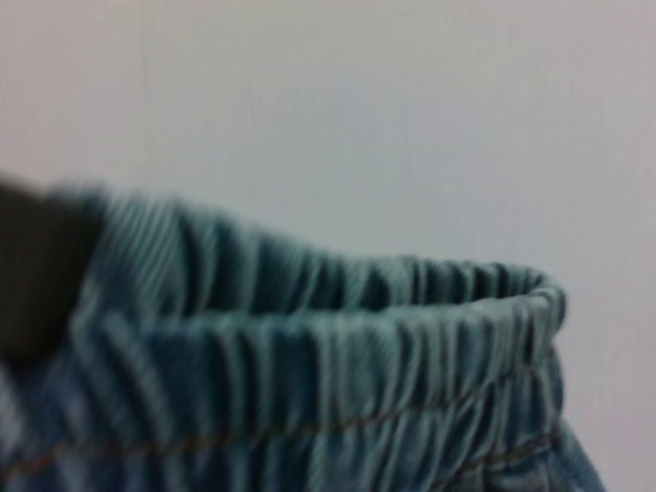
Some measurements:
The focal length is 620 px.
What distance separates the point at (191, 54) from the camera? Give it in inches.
I'd say 22.3 in.

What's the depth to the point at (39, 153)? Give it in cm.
Roughly 66.8 cm.

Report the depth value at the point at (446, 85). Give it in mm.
Maybe 446 mm.

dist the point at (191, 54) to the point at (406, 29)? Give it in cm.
Close to 20.8 cm.

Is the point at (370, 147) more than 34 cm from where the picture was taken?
yes

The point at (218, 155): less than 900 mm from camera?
yes

